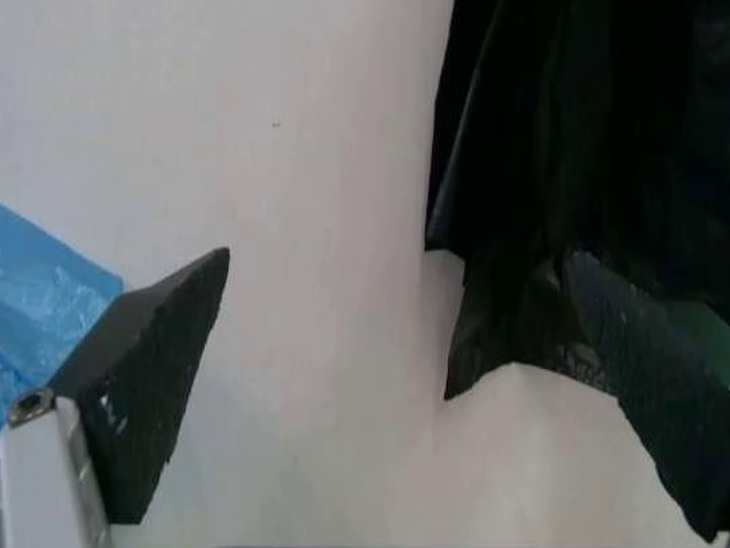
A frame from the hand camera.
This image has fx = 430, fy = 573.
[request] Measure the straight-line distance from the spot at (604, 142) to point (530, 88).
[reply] 90 millimeters.
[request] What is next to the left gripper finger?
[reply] A shiny blue plastic sheet or bag is next to the left gripper finger.
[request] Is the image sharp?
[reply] No, the image is somewhat soft and grainy.
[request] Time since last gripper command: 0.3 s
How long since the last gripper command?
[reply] 0.3 s
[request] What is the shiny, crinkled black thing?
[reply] Black plastic, like a bag
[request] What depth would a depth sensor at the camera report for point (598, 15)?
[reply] 364 millimeters.
